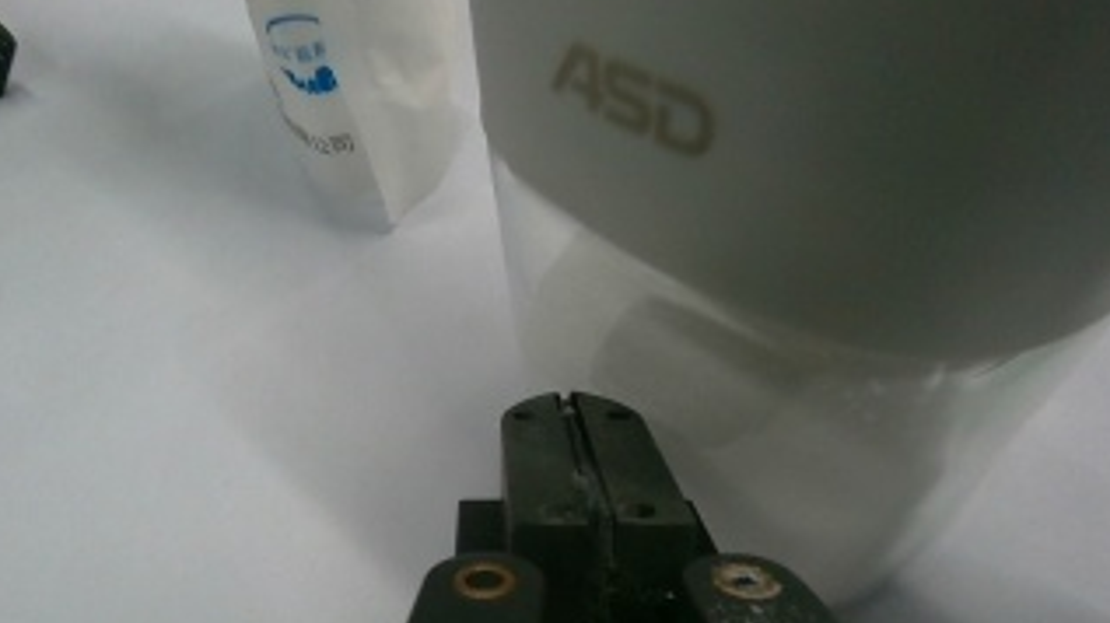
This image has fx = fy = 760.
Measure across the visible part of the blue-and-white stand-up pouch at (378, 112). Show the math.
Physical size ~ 4.2 cm
Edge pixels: (281, 112), (456, 112)
Size in pixels = 456 - 281 = 175 px
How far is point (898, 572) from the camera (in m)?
0.124
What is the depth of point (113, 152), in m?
0.218
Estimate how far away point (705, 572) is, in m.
0.073
